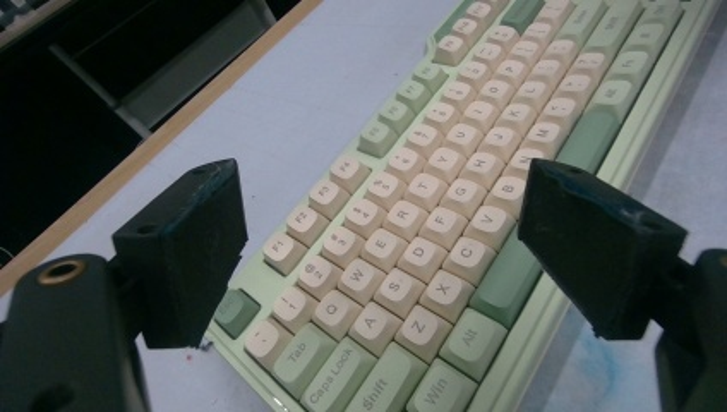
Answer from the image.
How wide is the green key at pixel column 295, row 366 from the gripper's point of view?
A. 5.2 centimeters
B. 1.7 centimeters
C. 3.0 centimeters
B.
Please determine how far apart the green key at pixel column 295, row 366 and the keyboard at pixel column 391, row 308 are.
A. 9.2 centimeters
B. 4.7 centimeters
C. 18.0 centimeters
B.
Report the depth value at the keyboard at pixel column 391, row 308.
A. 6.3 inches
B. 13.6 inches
A.
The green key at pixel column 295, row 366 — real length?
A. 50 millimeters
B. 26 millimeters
B.
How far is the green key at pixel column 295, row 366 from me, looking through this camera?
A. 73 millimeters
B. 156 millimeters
B.
